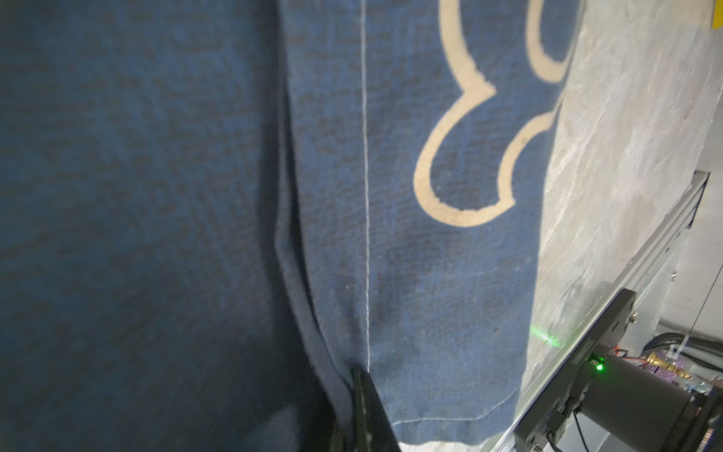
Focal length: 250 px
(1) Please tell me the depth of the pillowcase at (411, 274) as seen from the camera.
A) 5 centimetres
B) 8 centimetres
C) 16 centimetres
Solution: B) 8 centimetres
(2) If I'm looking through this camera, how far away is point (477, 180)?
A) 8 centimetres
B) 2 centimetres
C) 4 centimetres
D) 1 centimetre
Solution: A) 8 centimetres
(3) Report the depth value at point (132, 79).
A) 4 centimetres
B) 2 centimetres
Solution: A) 4 centimetres
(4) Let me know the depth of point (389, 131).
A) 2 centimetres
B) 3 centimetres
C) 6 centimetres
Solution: C) 6 centimetres
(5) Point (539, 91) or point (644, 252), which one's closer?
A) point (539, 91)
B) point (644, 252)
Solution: A) point (539, 91)
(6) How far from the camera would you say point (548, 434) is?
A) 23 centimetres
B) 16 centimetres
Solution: A) 23 centimetres
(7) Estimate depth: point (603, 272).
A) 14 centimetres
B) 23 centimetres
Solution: B) 23 centimetres
